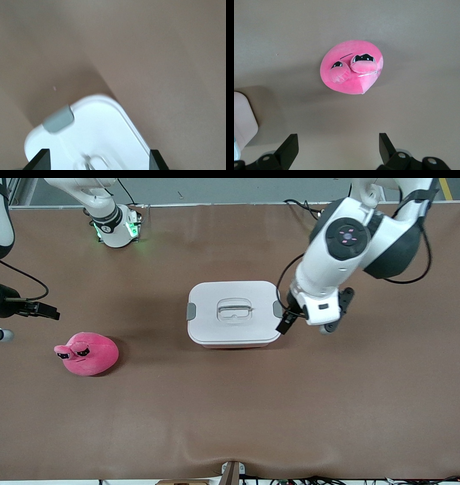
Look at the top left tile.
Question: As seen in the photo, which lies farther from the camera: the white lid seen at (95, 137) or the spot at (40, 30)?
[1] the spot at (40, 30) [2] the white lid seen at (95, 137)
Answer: 1

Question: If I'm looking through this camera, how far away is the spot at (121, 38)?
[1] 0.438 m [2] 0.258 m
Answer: 1

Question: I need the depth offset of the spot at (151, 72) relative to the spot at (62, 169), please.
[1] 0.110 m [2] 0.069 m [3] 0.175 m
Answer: 1

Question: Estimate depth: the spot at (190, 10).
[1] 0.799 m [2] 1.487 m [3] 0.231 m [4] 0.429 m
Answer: 4

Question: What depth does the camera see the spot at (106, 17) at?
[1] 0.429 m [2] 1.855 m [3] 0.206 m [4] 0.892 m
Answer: 1

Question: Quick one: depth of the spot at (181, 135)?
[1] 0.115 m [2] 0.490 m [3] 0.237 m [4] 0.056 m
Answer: 2

